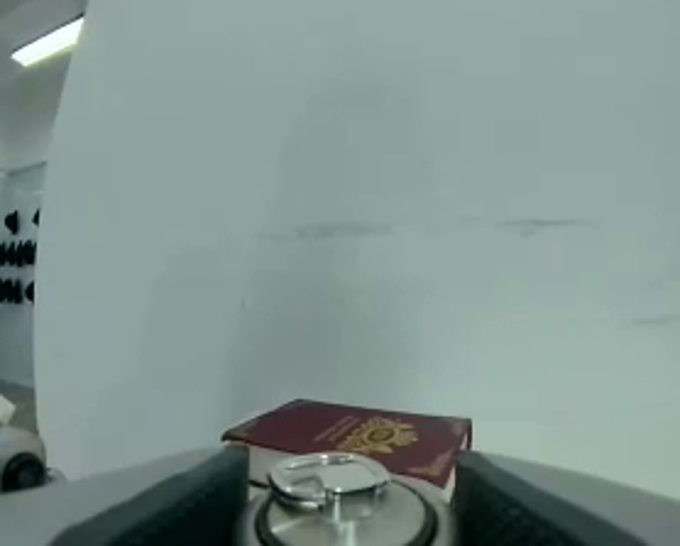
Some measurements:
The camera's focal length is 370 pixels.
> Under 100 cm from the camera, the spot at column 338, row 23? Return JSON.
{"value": true}
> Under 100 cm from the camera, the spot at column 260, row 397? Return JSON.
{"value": true}
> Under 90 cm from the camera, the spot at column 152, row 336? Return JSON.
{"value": true}
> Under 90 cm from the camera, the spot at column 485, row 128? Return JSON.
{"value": true}
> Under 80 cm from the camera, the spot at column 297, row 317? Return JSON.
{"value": true}
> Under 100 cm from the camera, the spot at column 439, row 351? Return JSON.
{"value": true}
